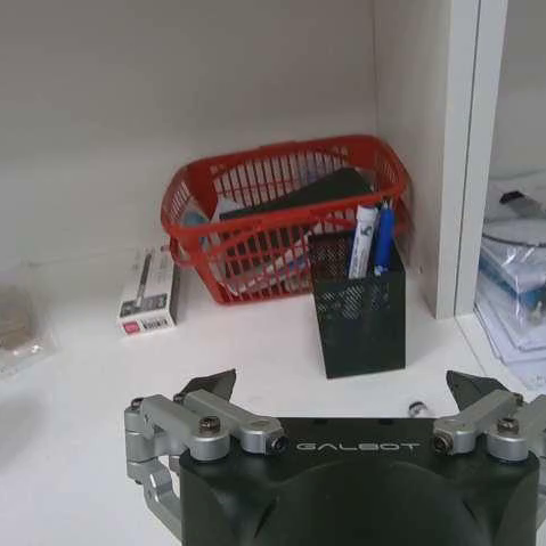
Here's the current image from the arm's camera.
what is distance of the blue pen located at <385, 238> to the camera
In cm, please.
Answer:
Close to 36.7 centimetres.
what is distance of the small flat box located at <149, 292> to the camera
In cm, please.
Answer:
Close to 49.2 centimetres.
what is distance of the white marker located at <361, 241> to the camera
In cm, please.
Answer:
Close to 37.0 centimetres.
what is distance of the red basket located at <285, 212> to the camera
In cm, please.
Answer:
Close to 40.9 centimetres.
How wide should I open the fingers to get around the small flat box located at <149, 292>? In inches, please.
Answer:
Maybe 2.5 inches.
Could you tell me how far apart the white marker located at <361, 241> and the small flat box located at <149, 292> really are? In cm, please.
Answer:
roughly 25.9 centimetres
